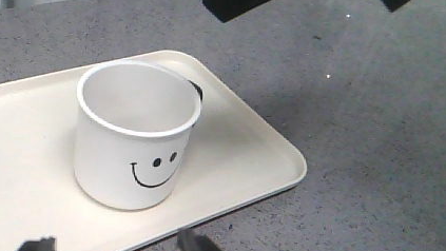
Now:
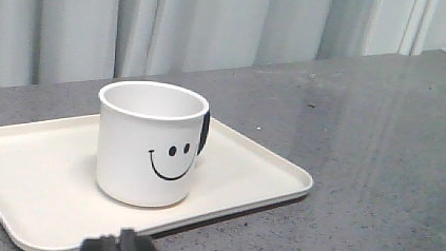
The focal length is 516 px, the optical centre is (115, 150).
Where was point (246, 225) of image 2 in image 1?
[230, 227]
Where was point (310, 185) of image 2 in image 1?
[303, 173]
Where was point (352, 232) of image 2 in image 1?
[340, 234]
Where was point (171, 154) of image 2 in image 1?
[155, 165]
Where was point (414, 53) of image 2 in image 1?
out of view
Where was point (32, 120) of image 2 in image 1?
[5, 70]
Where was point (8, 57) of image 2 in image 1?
out of view
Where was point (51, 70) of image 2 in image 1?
out of view
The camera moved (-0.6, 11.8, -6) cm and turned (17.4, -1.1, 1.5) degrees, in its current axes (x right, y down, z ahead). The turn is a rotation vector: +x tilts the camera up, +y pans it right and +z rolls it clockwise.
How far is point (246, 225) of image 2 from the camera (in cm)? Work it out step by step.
Same point in image 1: (230, 227)
Lens distortion: small
Without the rotation = (230, 227) rotated by (-17.4, 1.1, -1.5) degrees = (257, 398)
Disparity in y = 398 − 225 = 173 px
Pixels from centre = 398 − 150 = 248 px
Depth = (focal length × move down − pixels from centre × move ahead) / disparity = (516 × 11.8 − 248 × (-6)) / 173 = (6088.8 − (-1488)) / 173 = 7576.8 / 173 = 43.8 cm
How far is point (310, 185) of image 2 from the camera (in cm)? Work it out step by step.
Same point in image 1: (303, 173)
Lens distortion: small
Without the rotation = (303, 173) rotated by (-17.4, 1.1, -1.5) degrees = (329, 333)
Disparity in y = 333 − 185 = 148 px
Pixels from centre = 333 − 150 = 183 px
Depth = (focal length × move down − pixels from centre × move ahead) / disparity = (516 × 11.8 − 183 × (-6)) / 148 = (6088.8 − (-1098)) / 148 = 7186.8 / 148 = 48.6 cm
